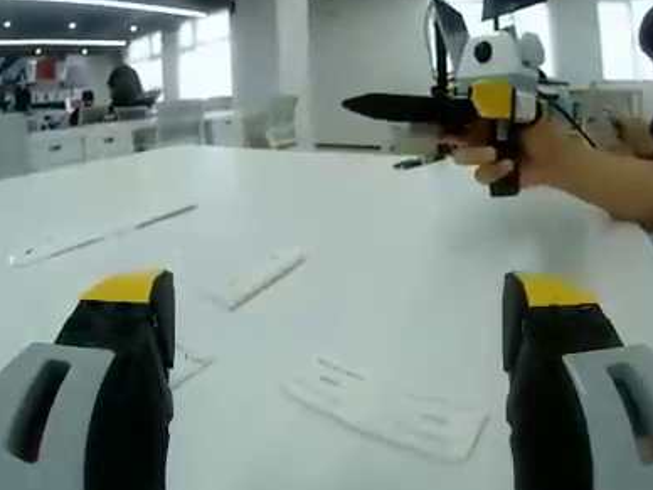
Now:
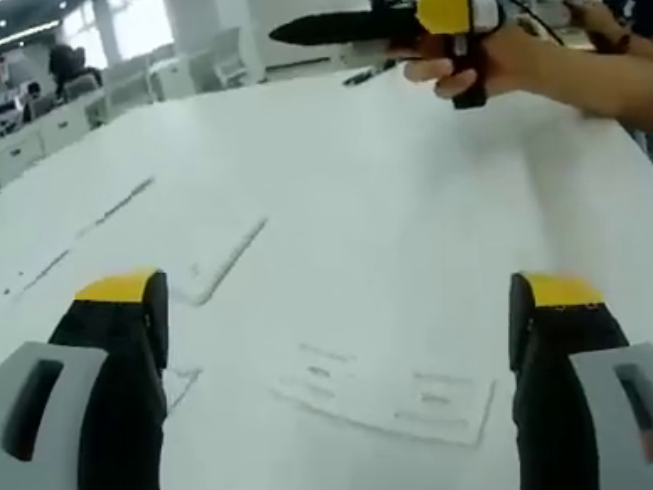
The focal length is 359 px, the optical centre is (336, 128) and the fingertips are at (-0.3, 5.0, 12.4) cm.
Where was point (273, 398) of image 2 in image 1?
[284, 397]
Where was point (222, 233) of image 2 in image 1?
[261, 260]
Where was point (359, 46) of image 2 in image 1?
[414, 129]
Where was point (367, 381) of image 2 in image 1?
[374, 396]
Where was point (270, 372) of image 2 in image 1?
[284, 374]
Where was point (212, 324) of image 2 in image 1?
[238, 327]
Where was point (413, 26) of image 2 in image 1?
[465, 112]
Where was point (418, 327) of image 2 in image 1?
[427, 360]
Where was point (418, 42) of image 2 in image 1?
[466, 131]
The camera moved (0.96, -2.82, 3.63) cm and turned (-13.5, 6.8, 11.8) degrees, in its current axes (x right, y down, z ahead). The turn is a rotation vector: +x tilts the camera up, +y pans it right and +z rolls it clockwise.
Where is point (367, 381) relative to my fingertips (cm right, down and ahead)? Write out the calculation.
In image 1: (374, 396)
Lens distortion: significant, but it mostly cancels in the depth
With the camera's turn undone = (374, 396) rotated by (13.5, -6.8, -11.8) degrees = (368, 273)
Disparity in y = 273 - 381 = -108 px
Pixels from centre = 273 - 128 = 145 px
Depth = (focal length * move down - pixels from centre * move ahead) / disparity = (359 * (-2.82) - 145 * 3.63) / (-108) = (-1012.38 - 526.35) / (-108) = -1538.73 / (-108) = 14.2 cm
Right of the camera: about 1.6 cm
Down from the camera: about 12.3 cm
Offset = (right, down, depth) - fingertips = (1.6, 12.3, 14.2) - (-0.3, 5.0, 12.4) = (1.9, 7.3, 1.8) cm
Between the fingers? no
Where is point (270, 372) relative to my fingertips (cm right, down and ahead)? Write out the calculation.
In image 1: (284, 374)
Lens distortion: significant, but it mostly cancels in the depth
With the camera's turn undone = (284, 374) rotated by (13.5, -6.8, -11.8) degrees = (287, 277)
Disparity in y = 277 - 372 = -95 px
Pixels from centre = 277 - 128 = 149 px
Depth = (focal length * move down - pixels from centre * move ahead) / disparity = (359 * (-2.82) - 149 * 3.63) / (-95) = (-1012.38 - 540.87) / (-95) = -1553.25 / (-95) = 16.4 cm
Right of the camera: about -3.7 cm
Down from the camera: about 13.7 cm
Offset = (right, down, depth) - fingertips = (-3.7, 13.7, 16.4) - (-0.3, 5.0, 12.4) = (-3.4, 8.7, 4.0) cm
Between the fingers? no
